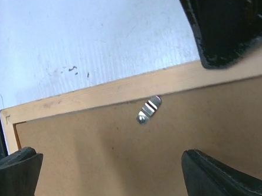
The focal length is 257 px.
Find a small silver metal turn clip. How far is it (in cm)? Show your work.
Pixel: (149, 110)
Edges: (138, 122), (158, 96)
Size in the image = √((158 − 138)² + (122 − 96)²) = 33 px
Actual size ≈ 2.2 cm
Depth = focal length × actual size ÷ size in the image = 257 × 2.2 ÷ 33 = 17.1 cm
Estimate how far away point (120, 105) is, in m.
0.180
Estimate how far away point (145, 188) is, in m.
0.182
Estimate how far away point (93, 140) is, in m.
0.198
